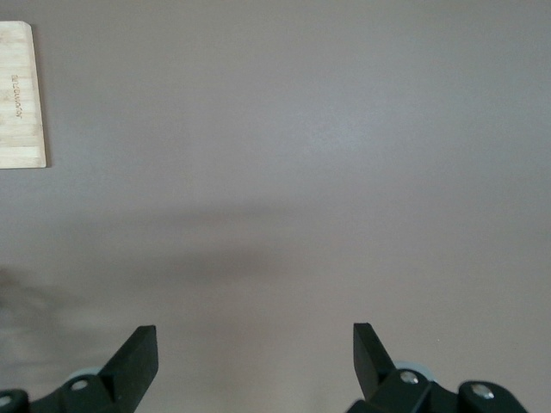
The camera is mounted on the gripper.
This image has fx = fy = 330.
does the camera sit more than 10 inches from the point at [362, 106]
Return a boolean.

true

does the camera sit more than 47 inches from the board near [21, 95]
Return a boolean.

false

does the camera sit more than 12 inches from the point at [255, 261]
Return a boolean.

true

does the camera sit more than 40 inches from the point at [170, 224]
Return a boolean.

false

does the camera sit more than 40 inches from the point at [352, 177]
Return a boolean.

false

does the camera sit more than 40 inches from the point at [218, 68]
Return a boolean.

false

